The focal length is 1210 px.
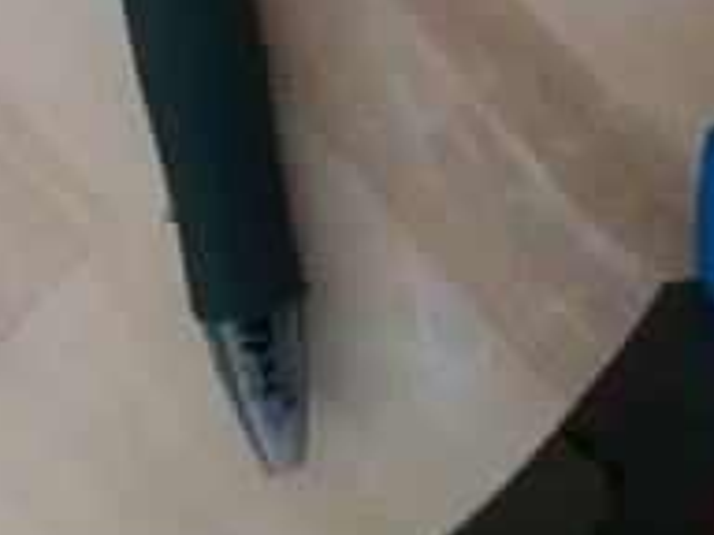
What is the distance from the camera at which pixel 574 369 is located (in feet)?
0.342

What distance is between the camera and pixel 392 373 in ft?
0.367

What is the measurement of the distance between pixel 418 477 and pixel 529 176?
1.21 inches

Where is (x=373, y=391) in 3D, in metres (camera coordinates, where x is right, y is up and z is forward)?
(0.002, -0.011, 0.113)

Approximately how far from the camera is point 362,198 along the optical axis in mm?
109

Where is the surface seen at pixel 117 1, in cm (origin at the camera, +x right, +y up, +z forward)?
(-2.1, 2.4, 11.4)

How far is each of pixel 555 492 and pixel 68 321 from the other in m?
0.070

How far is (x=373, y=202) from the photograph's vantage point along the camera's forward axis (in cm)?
10.8

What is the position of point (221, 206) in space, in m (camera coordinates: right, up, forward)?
(-0.011, 0.005, 0.105)

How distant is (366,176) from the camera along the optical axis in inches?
4.24

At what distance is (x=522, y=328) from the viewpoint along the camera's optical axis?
0.105m

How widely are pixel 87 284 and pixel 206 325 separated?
19mm

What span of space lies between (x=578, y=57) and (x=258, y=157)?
2.8cm

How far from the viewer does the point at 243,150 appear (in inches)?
4.11

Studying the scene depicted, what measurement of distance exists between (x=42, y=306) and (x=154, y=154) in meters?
0.021

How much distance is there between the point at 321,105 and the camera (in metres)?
0.108

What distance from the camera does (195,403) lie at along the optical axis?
122 mm

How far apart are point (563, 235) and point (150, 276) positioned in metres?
0.041
